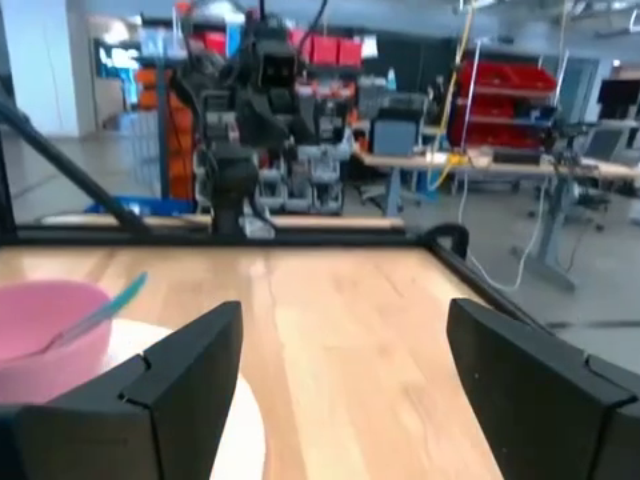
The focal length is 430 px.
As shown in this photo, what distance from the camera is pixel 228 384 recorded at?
0.296ft

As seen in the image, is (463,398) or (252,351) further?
(252,351)

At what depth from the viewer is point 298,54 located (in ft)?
1.670

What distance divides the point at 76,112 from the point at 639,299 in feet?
17.742

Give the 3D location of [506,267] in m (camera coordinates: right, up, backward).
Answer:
(1.274, -0.188, -3.009)

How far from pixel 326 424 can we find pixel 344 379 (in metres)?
0.067

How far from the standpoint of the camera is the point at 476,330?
92 millimetres

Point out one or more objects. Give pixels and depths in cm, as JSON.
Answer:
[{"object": "teal-handled utensil", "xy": [103, 316], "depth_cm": 36.3}]

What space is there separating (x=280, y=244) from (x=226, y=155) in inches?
7.07

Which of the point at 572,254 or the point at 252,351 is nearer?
the point at 252,351

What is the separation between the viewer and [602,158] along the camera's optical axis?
3489mm

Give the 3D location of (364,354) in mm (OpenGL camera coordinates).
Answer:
(48, -124, -469)

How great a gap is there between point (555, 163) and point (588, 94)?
330.7 cm

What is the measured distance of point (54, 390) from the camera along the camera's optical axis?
12.20 inches

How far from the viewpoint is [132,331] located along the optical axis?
18.33 inches

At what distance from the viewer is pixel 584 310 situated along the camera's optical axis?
2.545 metres

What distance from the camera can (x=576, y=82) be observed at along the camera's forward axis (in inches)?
200.64

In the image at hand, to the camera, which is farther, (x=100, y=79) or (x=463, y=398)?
(x=100, y=79)
